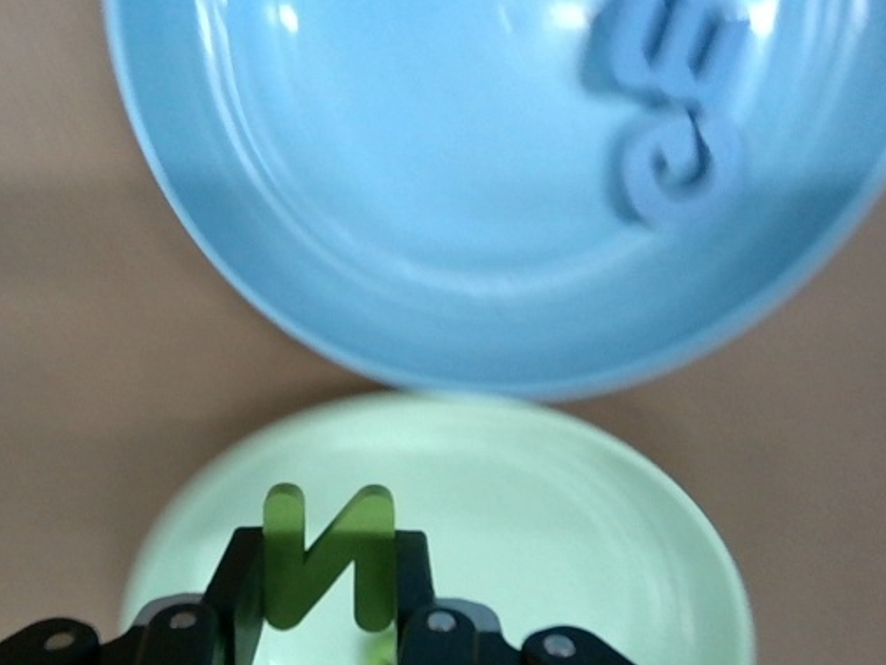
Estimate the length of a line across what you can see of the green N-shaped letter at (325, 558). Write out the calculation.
Actual size ≈ 2.8 cm
Endpoints: (265, 558), (394, 558)
Apparent size = 394 - 265 = 129 px
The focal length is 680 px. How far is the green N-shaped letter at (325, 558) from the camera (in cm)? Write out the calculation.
Distance from the camera = focal length * actual size / apparent size = 680 * 2.8 / 129 = 14.8 cm
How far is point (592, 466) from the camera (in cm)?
20.3
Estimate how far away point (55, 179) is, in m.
0.199
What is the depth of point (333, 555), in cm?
14.6
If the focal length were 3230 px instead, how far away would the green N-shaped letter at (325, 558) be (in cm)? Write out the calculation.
Distance from the camera = focal length * actual size / apparent size = 3230 * 2.8 / 129 = 70.1 cm
